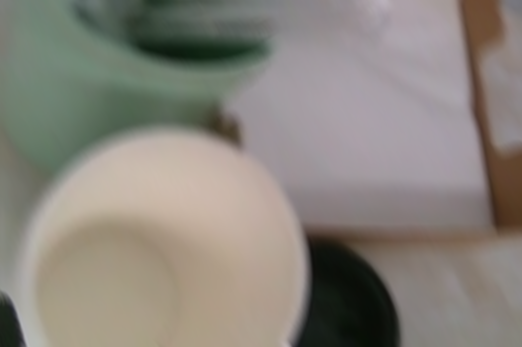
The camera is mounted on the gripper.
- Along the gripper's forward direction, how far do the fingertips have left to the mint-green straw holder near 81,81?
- 0.144 m.
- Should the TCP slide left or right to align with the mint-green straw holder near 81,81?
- Left.
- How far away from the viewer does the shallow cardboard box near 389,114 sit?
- 0.440 m.
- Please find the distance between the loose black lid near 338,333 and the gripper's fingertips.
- 0.281 m.
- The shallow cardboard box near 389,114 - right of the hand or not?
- Yes.
